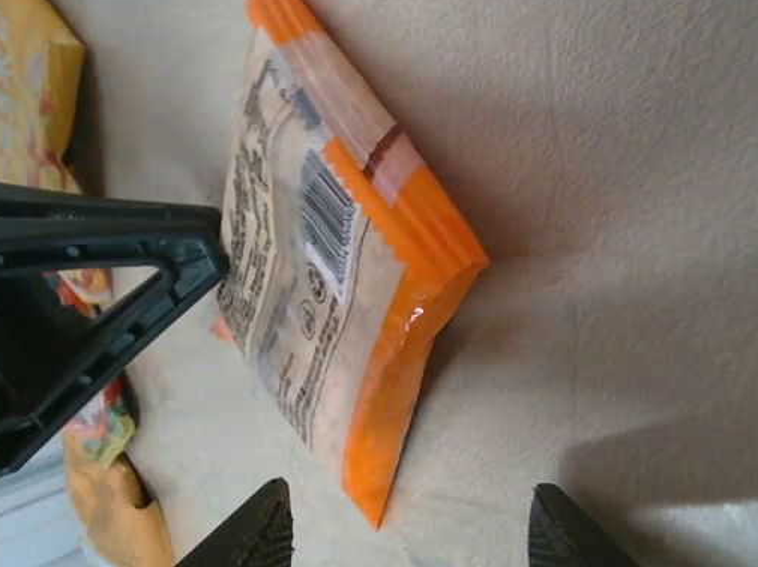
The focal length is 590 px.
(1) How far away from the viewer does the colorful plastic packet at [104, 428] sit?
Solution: 33.6 centimeters.
